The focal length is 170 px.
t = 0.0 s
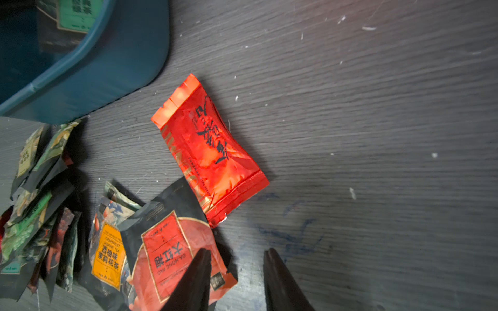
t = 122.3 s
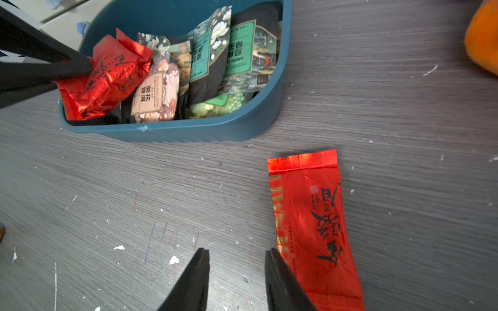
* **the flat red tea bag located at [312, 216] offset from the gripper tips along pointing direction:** 3.6 centimeters
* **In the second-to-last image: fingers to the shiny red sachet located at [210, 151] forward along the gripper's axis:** 5.2 centimeters
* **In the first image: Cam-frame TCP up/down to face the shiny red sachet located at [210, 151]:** up
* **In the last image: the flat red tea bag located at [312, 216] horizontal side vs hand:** right
